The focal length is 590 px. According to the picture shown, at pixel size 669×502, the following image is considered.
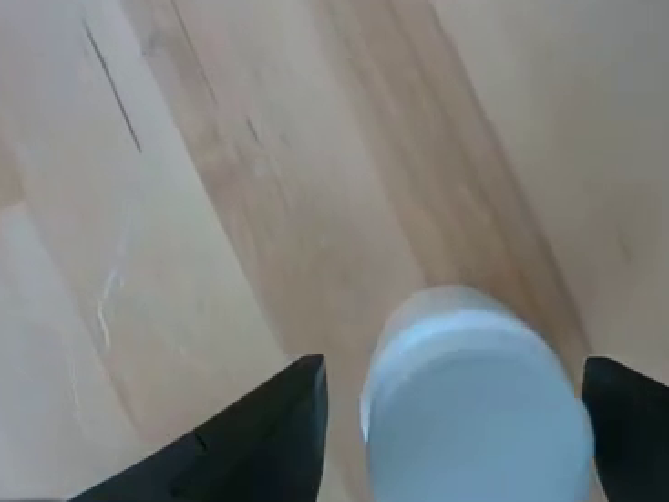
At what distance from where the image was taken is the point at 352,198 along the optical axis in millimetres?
158

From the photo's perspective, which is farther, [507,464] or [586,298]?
[586,298]

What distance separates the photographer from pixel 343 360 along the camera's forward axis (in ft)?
0.52

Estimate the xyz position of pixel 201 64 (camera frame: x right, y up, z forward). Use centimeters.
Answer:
(-3.4, 4.8, 16.1)

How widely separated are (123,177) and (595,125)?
0.12 meters

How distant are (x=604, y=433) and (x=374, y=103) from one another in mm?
100

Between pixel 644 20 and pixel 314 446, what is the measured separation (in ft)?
0.44

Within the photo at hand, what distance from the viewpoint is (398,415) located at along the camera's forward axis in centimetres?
8.7

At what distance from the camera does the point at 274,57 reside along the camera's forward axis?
0.520 ft

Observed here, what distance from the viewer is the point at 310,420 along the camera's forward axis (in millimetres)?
90

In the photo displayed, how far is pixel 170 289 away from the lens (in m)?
0.16

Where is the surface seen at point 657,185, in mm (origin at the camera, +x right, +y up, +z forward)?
(85, 18, 148)

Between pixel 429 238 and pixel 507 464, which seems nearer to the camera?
pixel 507 464

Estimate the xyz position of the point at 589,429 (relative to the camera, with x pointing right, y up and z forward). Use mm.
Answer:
(39, -27, 85)

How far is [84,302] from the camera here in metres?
0.17

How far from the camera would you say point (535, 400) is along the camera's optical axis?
8.5 cm

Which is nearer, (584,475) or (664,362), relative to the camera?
(584,475)

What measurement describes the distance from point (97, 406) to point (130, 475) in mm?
112

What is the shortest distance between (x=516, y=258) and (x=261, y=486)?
10.4 cm

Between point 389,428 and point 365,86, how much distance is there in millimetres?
98

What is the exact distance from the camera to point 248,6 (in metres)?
0.16
